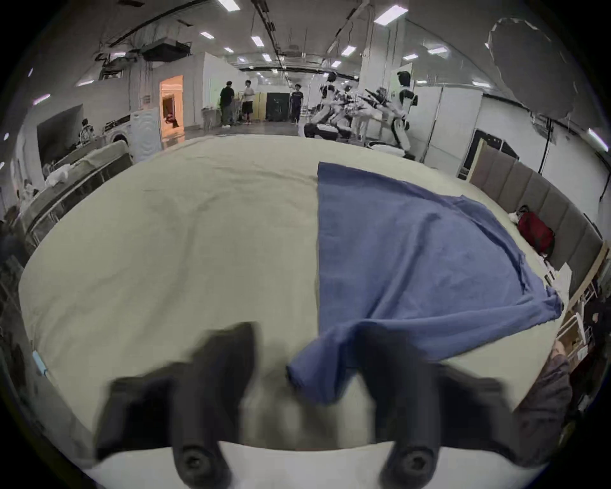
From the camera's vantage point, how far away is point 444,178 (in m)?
0.72

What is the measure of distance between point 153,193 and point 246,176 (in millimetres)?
198

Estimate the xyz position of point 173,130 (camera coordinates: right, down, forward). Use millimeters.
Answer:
(-5007, -4348, 4705)

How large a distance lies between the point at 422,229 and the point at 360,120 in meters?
4.42

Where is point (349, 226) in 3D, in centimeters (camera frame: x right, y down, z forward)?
(5.9, -2.5, 23.6)

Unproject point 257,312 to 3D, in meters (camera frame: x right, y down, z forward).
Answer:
(-0.038, 0.053, 0.134)

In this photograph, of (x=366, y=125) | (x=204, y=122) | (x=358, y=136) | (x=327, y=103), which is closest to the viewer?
(x=327, y=103)

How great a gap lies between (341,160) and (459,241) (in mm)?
415

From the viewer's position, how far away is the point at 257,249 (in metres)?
0.19

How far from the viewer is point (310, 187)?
32.6cm

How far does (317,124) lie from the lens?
311.9 cm

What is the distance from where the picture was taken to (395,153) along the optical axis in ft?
6.83

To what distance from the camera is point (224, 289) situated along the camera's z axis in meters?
0.14

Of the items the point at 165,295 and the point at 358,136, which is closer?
the point at 165,295

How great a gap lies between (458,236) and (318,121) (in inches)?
150.21

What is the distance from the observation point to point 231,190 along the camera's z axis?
0.29 metres

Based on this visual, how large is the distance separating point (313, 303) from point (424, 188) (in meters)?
0.43

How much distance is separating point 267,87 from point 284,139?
7226 mm

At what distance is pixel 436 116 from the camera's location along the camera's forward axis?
6.922ft

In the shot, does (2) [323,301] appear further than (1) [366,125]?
No

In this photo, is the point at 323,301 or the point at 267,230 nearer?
the point at 323,301

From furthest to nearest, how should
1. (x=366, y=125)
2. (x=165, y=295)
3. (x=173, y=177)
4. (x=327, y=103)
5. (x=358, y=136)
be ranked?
(x=358, y=136) → (x=366, y=125) → (x=327, y=103) → (x=173, y=177) → (x=165, y=295)

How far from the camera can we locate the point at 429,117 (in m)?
2.30
